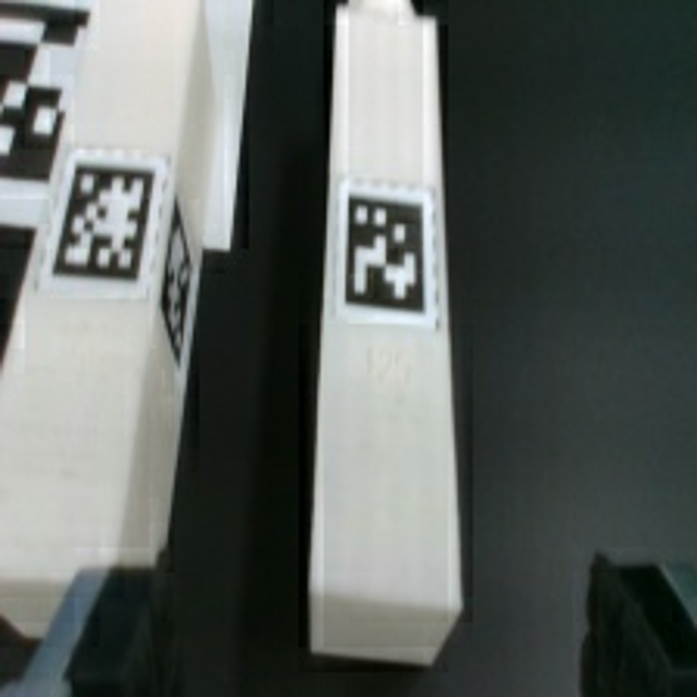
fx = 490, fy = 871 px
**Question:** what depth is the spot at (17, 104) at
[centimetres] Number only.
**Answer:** 16.6

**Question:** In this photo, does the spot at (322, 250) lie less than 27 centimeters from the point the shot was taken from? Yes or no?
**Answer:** yes

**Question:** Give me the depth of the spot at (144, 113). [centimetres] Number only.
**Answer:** 13.1

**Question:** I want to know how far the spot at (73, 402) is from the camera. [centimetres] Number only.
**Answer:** 10.5

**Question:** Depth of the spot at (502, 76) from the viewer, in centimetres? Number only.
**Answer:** 19.1

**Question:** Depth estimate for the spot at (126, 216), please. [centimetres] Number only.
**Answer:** 12.1

